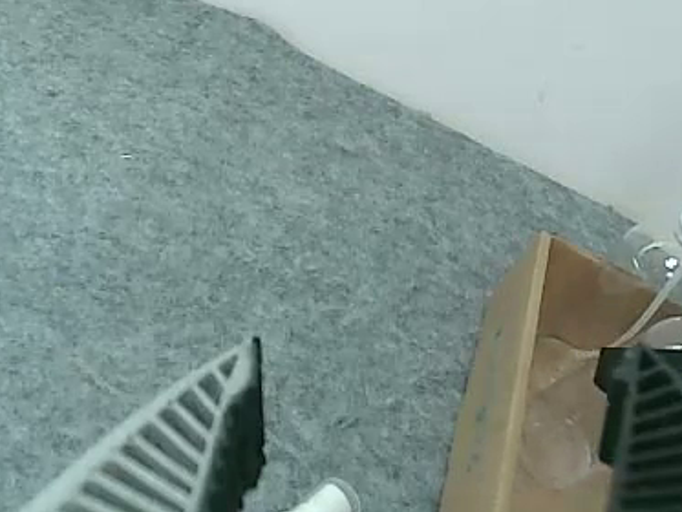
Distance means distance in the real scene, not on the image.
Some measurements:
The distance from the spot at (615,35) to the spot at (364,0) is 15.9cm.
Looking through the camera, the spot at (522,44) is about 53.3cm away.
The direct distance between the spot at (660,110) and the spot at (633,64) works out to 3.8cm.
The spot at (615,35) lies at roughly 51.3cm from the camera.
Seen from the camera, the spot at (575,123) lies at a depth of 55.9cm.
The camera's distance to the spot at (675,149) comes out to 55.4cm.
